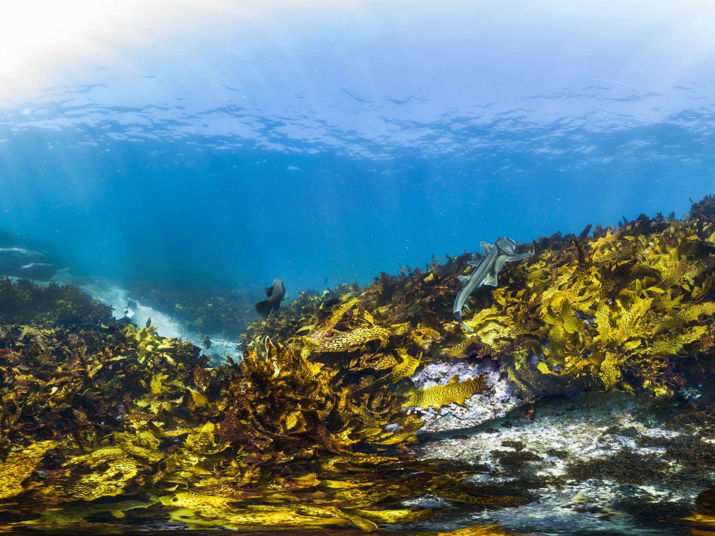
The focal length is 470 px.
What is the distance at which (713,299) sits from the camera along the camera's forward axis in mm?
3773

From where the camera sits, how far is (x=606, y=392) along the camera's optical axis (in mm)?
2927

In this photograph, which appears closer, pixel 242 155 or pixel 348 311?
pixel 348 311

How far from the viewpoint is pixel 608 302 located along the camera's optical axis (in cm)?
348

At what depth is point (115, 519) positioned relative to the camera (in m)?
1.77

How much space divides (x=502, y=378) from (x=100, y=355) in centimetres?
332

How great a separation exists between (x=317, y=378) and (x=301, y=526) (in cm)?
91

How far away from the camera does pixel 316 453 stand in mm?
2234

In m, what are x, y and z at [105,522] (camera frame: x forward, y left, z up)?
(1.75, 0.97, -0.98)

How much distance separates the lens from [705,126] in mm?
36579

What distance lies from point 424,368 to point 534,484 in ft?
3.96

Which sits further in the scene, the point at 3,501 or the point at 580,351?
the point at 580,351

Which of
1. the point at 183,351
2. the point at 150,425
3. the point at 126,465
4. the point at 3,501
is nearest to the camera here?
the point at 3,501

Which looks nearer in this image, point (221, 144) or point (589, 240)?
point (589, 240)

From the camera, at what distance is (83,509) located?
1.81 metres

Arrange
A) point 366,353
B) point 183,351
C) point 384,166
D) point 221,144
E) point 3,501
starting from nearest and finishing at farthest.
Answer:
point 3,501, point 366,353, point 183,351, point 221,144, point 384,166

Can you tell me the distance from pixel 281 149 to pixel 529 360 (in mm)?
43002

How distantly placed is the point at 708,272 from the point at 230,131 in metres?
37.4

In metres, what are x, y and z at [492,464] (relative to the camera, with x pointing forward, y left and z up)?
(2.35, -0.64, -0.95)

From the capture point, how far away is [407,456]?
7.89ft

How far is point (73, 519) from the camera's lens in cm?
174

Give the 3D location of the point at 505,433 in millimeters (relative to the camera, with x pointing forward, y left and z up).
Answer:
(2701, -803, -915)

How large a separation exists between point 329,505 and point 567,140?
4499 cm
